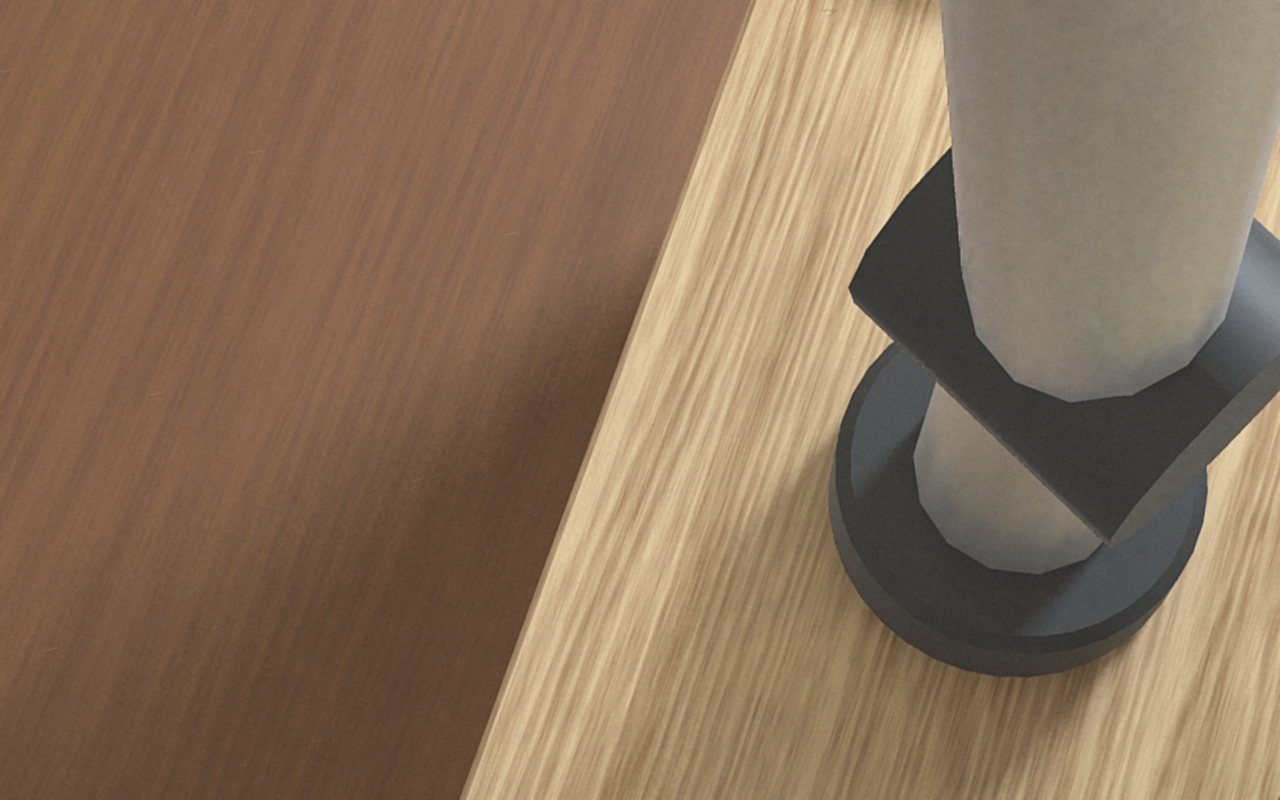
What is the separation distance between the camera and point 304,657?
1.701 meters

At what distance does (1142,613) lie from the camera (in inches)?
33.20

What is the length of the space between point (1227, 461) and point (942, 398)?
0.462 feet

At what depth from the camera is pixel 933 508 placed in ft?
2.754

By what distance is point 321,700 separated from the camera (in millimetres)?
1694

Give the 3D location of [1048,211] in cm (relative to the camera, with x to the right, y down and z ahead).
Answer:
(7.2, -3.3, 54.3)

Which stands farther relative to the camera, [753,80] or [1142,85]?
[753,80]

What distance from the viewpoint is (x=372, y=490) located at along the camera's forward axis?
1.733 m

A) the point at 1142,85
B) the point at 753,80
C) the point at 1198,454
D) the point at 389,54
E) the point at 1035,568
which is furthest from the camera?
the point at 389,54

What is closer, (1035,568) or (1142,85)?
(1142,85)

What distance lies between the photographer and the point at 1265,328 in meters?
0.686

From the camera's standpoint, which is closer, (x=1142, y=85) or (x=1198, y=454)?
(x=1142, y=85)

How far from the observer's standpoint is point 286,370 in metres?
1.755

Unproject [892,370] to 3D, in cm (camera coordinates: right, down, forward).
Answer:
(7.0, -0.8, 86.1)

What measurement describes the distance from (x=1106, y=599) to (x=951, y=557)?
0.044 metres

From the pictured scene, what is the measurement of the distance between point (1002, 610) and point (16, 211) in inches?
41.87

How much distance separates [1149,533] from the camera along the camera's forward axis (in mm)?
847

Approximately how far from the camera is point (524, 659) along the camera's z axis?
0.870 metres

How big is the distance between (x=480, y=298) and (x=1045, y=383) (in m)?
1.099

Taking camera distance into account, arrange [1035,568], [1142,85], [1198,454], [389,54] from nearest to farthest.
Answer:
[1142,85] → [1198,454] → [1035,568] → [389,54]

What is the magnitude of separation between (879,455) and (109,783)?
918mm

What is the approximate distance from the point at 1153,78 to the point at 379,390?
131.5 centimetres

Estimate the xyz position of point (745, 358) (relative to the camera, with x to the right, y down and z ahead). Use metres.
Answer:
(0.031, -0.012, 0.899)
